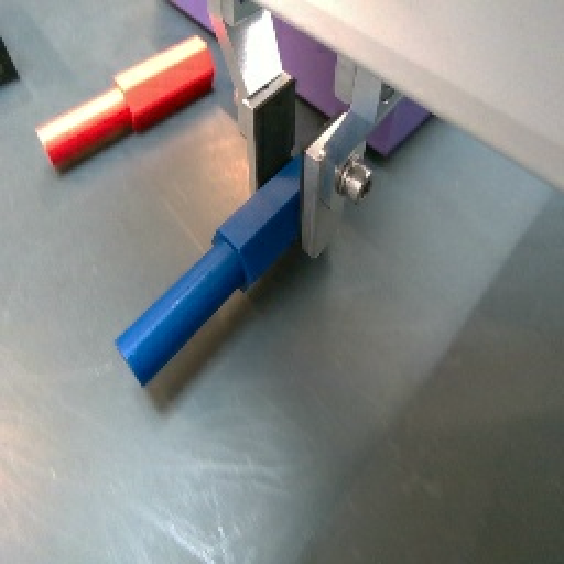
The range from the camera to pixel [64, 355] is 13.2 cm.
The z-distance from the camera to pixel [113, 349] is 13.4 cm.
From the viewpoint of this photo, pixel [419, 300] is 14.4 cm away.
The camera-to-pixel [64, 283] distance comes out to 14.9 cm.
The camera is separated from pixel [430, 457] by 9.3 cm.
